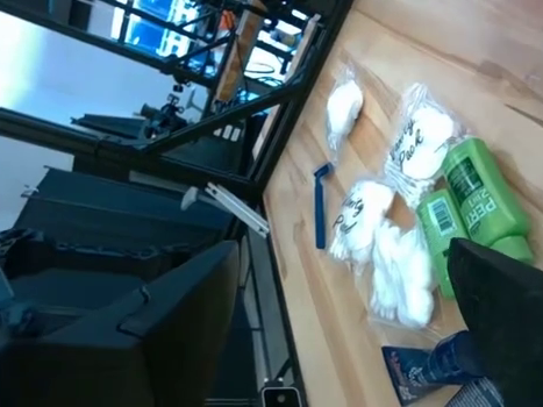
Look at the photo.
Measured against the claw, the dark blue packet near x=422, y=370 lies right.
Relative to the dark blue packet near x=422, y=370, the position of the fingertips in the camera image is higher.
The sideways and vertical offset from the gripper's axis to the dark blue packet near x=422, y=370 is 0.061 metres to the right and 0.144 metres down.
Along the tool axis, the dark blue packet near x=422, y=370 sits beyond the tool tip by 0.102 metres.
